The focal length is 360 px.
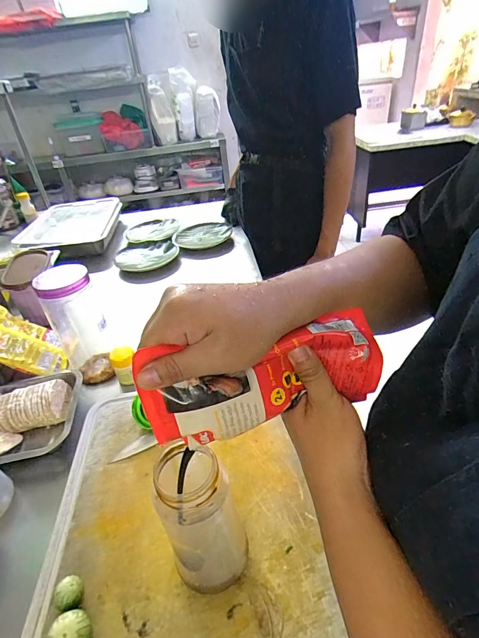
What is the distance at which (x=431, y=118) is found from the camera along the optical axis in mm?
2370

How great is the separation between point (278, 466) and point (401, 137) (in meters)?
2.518

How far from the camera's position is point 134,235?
1179 millimetres

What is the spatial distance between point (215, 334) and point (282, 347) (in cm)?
6.3

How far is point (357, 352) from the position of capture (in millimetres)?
284

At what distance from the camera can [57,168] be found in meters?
2.196

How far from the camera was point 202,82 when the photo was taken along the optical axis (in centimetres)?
212.8

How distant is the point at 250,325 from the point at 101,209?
1.193m

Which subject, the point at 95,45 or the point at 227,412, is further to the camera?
the point at 95,45

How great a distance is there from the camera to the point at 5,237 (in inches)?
50.63

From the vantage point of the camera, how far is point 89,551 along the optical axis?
0.420 meters

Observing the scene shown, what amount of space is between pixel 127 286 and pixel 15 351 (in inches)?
14.93

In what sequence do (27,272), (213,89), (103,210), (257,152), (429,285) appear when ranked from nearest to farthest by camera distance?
(429,285)
(27,272)
(257,152)
(103,210)
(213,89)

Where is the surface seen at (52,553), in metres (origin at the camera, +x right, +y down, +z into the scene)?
(-0.218, 0.274, 0.421)

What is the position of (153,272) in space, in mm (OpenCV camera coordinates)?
(-246, -132, 1031)

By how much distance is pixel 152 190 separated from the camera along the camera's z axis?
8.172ft

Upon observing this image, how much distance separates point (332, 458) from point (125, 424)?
0.391m

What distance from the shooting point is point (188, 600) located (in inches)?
14.64

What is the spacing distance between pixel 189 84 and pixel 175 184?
607 mm

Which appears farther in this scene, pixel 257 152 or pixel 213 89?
pixel 213 89

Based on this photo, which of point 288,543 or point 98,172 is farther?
point 98,172

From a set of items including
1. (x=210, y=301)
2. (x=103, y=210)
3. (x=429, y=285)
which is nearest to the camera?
(x=210, y=301)

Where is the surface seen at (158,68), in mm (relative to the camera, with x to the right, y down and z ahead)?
(-422, -1310, 1887)
